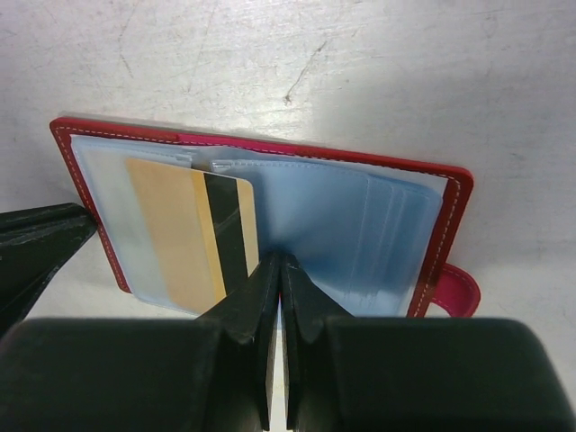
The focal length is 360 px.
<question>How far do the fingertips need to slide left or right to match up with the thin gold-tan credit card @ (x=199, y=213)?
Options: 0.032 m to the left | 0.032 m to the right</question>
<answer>0.032 m to the left</answer>
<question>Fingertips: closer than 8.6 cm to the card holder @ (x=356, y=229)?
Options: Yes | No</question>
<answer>Yes</answer>
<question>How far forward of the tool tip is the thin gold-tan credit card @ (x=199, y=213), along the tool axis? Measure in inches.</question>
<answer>0.4 in.</answer>
